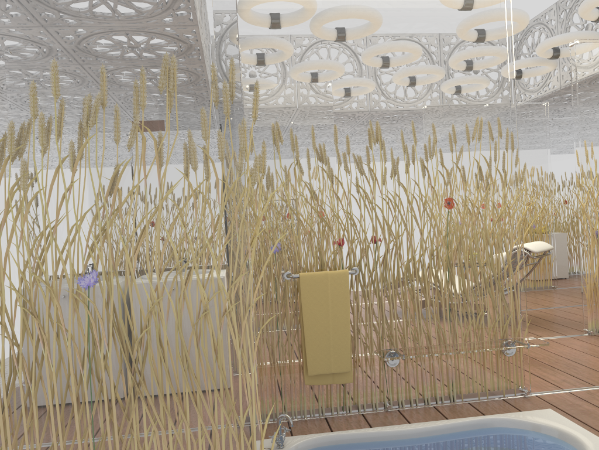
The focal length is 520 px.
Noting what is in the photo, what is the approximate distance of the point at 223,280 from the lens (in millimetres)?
1706

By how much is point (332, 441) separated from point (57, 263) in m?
1.79

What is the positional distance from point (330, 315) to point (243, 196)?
141 centimetres

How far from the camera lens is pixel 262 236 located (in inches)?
117

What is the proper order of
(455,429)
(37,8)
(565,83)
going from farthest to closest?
(565,83)
(455,429)
(37,8)

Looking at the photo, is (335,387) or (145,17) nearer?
(145,17)

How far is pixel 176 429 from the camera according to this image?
1689 millimetres

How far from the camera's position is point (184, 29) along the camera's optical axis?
169 cm

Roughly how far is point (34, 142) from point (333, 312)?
1.83m

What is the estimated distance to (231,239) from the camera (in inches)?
67.3

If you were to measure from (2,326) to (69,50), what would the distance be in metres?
0.89

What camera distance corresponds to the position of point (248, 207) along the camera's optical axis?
2961 millimetres

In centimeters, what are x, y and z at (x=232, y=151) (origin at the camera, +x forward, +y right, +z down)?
(171, -22, -24)

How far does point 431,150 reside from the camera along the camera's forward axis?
3.09 metres

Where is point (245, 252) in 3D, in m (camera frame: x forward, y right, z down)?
(1.72, -0.18, 0.09)

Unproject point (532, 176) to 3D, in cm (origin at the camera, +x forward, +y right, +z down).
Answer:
(718, 323, -67)

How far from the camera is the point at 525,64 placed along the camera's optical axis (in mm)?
6783

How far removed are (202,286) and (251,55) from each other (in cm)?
172

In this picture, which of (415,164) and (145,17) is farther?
(415,164)

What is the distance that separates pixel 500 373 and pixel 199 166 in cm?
239

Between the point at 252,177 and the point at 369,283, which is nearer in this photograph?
the point at 252,177

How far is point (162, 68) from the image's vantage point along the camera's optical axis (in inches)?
66.2

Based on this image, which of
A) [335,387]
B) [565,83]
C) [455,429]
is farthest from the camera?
[565,83]
